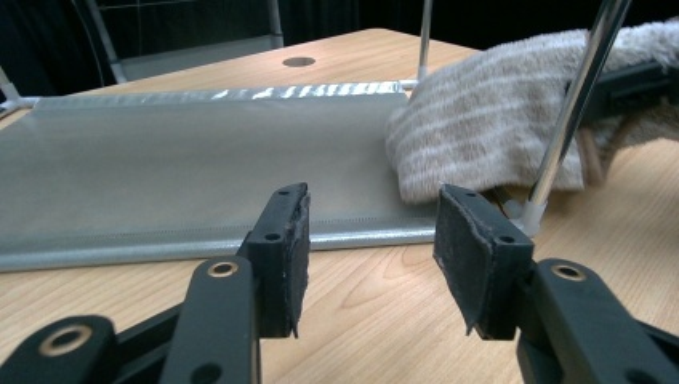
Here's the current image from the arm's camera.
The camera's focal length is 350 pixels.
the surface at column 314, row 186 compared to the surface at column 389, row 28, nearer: The surface at column 314, row 186.
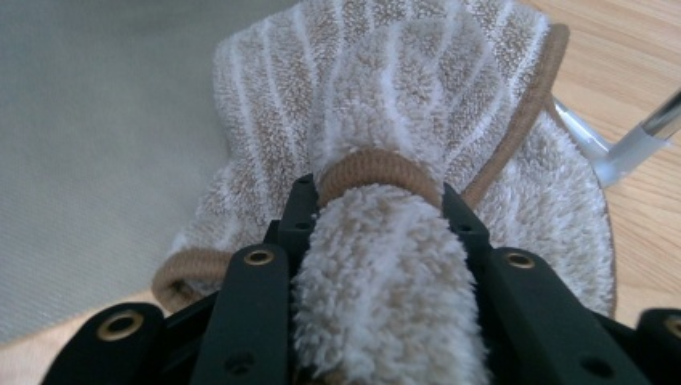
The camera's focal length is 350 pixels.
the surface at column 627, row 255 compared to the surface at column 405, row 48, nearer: The surface at column 405, row 48.
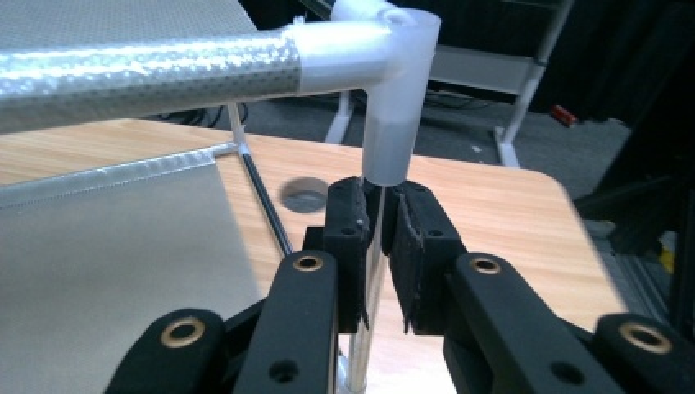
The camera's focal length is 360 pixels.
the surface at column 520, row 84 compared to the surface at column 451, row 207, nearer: The surface at column 451, row 207.
